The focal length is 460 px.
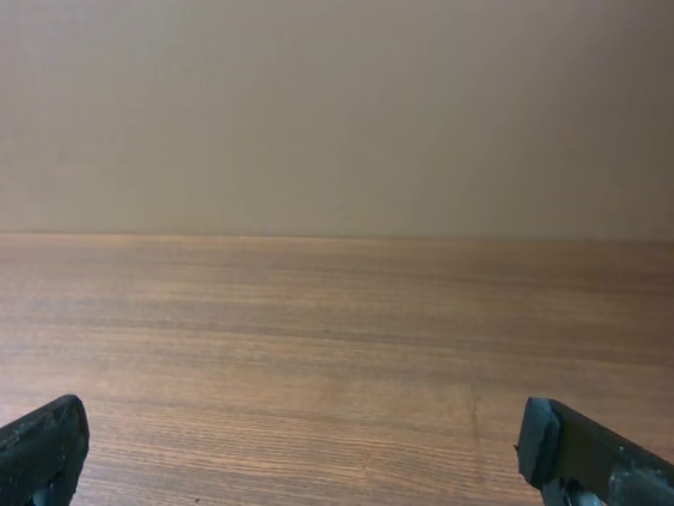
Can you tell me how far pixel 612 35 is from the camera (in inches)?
19.88

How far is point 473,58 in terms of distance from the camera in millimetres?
527

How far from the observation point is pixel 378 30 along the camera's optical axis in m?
0.52

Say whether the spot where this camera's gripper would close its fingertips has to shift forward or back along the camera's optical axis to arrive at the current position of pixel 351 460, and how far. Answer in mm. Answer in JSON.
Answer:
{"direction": "forward", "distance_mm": 211}

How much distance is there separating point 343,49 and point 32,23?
0.39 meters

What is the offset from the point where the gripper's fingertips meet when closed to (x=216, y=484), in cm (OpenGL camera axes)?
(-7.2, -11.5, -19.4)

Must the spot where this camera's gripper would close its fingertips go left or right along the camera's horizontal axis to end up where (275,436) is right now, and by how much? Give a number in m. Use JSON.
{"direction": "left", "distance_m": 0.038}

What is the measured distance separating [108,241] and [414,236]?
436 mm

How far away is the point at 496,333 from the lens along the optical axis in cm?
42.9

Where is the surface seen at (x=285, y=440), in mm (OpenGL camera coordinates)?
(-37, -133, -321)

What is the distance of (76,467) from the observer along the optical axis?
0.284ft

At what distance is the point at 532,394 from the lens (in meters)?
0.36

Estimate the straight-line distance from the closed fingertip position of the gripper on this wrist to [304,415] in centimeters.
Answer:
26.3

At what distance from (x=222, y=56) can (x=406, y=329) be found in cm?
38.9

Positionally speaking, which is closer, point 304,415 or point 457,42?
point 304,415

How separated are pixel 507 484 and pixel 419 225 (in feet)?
1.25

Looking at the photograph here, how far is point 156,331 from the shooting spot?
1.448 feet

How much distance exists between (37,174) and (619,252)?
2.603 ft

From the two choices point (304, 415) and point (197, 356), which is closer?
point (304, 415)

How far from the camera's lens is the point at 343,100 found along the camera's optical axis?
559 mm

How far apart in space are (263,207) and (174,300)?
0.20 metres

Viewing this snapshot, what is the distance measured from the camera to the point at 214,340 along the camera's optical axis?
426 millimetres

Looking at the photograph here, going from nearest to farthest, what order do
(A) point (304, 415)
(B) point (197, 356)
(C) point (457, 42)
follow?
(A) point (304, 415) → (B) point (197, 356) → (C) point (457, 42)

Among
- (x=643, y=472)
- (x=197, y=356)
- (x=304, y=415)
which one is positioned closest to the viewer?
(x=643, y=472)

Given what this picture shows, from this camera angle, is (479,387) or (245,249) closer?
(479,387)

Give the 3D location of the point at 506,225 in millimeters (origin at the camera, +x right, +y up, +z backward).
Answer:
(222, 36, -613)

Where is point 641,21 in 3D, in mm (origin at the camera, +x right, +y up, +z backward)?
(322, 245, -498)
